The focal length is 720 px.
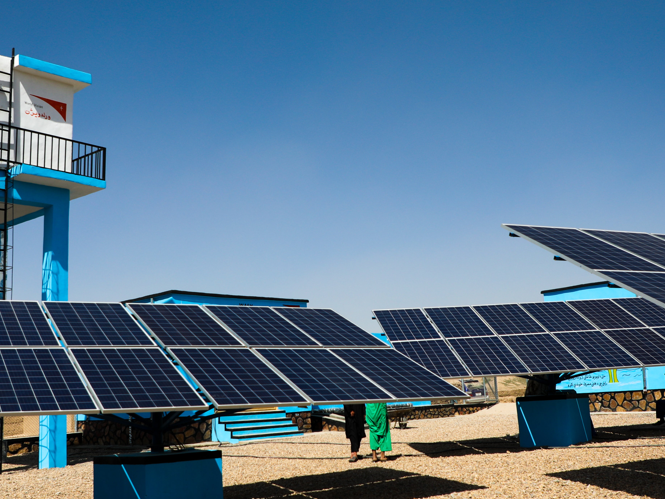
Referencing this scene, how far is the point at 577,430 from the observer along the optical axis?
18426mm

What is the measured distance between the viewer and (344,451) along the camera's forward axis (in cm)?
1998

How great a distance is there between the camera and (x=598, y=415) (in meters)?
27.5

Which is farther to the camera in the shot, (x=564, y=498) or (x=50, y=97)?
(x=50, y=97)

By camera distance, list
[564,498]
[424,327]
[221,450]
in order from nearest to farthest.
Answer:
[564,498] < [221,450] < [424,327]

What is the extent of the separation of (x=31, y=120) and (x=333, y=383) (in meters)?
14.2

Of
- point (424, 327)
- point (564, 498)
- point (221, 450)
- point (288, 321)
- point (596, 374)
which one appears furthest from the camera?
point (596, 374)

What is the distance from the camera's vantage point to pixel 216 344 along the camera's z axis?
12065 mm

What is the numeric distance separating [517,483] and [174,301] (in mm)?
14872

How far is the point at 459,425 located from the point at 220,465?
16.8 metres

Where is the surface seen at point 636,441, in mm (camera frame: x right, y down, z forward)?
(7732, 4861, 18330)

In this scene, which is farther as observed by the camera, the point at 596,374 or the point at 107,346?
the point at 596,374

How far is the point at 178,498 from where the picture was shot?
1045 centimetres

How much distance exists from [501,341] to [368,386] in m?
9.02

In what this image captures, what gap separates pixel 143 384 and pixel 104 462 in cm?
162

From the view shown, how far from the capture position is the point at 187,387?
10119 millimetres

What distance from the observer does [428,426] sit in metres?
27.0

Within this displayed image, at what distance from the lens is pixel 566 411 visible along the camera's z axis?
1833 centimetres

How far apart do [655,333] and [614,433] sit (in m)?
3.06

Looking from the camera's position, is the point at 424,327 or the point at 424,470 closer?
the point at 424,470

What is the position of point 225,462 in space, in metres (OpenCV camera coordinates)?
(-2.70, 5.37, 18.48)

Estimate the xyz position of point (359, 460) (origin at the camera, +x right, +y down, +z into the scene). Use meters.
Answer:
(0.67, 5.10, 17.59)

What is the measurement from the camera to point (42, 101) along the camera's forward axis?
21088mm
